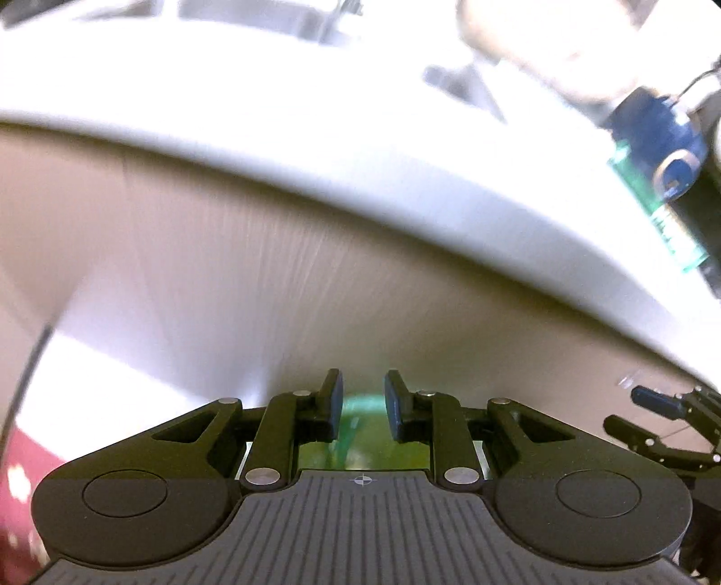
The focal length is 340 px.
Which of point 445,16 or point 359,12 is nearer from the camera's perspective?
point 359,12

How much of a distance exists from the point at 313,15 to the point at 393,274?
0.518m

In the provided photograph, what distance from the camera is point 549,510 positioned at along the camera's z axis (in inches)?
1.72

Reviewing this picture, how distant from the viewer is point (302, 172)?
0.560ft

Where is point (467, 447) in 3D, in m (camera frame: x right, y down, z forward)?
(0.024, 0.035, 0.069)

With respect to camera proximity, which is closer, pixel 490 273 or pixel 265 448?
pixel 265 448

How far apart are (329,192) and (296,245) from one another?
0.051 m

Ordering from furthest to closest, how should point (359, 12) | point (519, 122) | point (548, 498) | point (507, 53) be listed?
point (507, 53) → point (359, 12) → point (519, 122) → point (548, 498)

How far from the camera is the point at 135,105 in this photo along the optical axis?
0.459ft

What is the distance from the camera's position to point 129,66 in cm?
14.9

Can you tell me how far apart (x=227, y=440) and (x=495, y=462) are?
67mm

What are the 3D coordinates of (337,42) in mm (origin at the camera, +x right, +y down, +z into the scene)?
(-39, -416, 442)

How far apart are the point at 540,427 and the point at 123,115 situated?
0.812ft

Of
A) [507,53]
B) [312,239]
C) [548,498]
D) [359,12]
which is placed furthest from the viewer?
[507,53]

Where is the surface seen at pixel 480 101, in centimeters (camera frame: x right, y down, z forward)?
(15.6, -25.5, 37.2)

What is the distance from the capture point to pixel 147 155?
0.557 feet

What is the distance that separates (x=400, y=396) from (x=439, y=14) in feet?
2.295

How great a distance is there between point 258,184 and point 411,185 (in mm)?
87

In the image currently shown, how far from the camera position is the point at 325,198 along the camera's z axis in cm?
18.4

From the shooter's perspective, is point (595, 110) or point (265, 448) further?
point (595, 110)

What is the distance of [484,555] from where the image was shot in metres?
0.038

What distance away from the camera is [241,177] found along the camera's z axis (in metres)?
0.180

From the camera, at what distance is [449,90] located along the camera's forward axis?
0.449 metres
